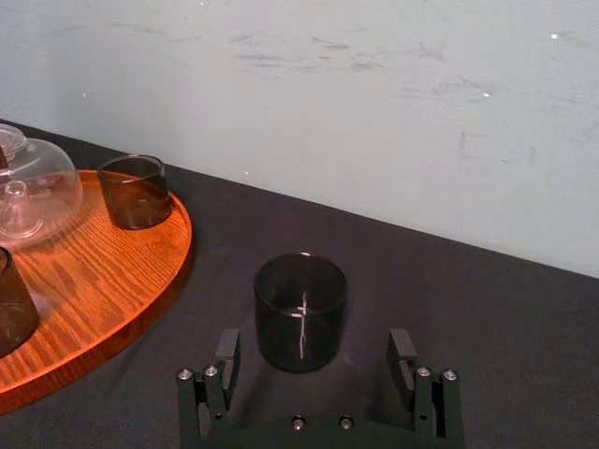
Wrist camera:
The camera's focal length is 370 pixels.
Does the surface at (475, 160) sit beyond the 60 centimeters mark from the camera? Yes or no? No
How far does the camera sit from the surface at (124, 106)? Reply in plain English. About 54.2 centimeters.
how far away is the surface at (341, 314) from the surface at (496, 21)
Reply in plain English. I'd say 27.9 centimeters.
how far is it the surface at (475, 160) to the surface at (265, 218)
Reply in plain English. Roughly 23.2 centimeters.
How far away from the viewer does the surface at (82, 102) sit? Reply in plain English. Roughly 57.8 centimeters from the viewpoint.
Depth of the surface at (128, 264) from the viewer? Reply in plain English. Close to 34.5 centimeters.
